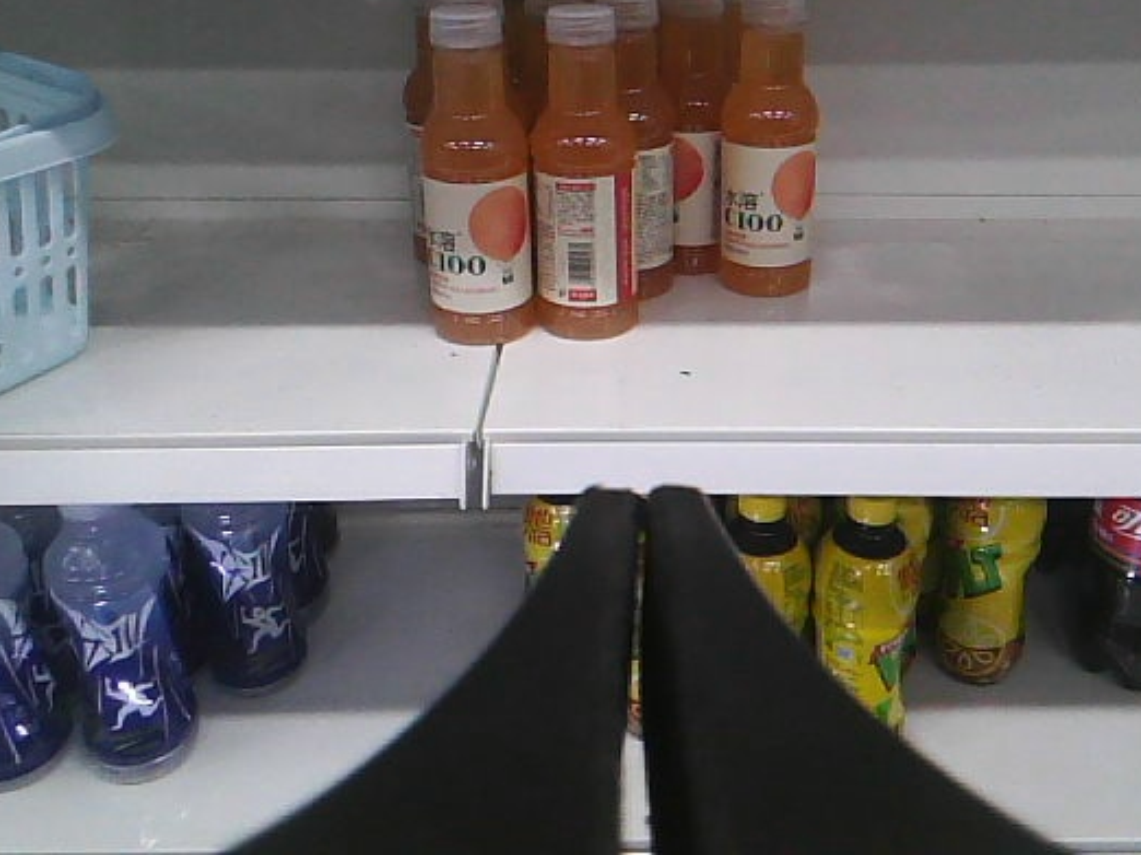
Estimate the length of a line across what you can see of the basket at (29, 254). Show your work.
Real size ≈ 18.5 cm
Edge pixels: (29, 60), (29, 377)
Apparent size = 377 - 60 = 317 px
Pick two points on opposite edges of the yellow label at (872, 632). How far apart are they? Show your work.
Real size ≈ 5.5 cm
Edge pixels: (817, 627), (904, 636)
Apparent size = √((904 - 817)² + (636 - 627)²) = 87 px
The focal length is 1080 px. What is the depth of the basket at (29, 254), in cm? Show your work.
Distance from the camera = focal length × real size / apparent size = 1080 × 18.5 / 317 = 63.0 cm
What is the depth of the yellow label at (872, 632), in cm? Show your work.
Distance from the camera = focal length × real size / apparent size = 1080 × 5.5 / 87 = 68.3 cm
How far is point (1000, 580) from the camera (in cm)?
76.7
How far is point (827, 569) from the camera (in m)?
0.689
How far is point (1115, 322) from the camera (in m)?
0.691
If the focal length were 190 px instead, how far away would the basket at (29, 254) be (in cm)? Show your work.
Distance from the camera = focal length × real size / apparent size = 190 × 18.5 / 317 = 11.1 cm
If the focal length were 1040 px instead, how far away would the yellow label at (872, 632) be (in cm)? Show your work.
Distance from the camera = focal length × real size / apparent size = 1040 × 5.5 / 87 = 65.7 cm
